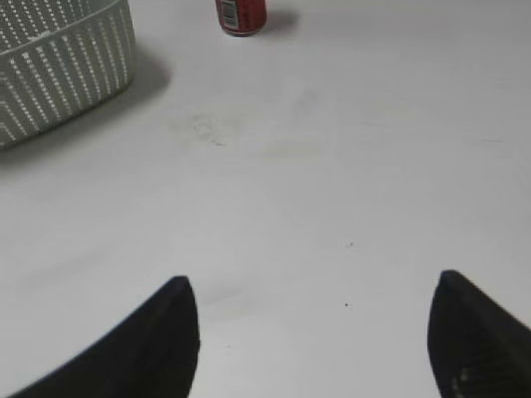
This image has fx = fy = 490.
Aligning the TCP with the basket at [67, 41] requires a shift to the left.
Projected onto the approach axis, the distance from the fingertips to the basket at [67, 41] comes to 35.0 cm.
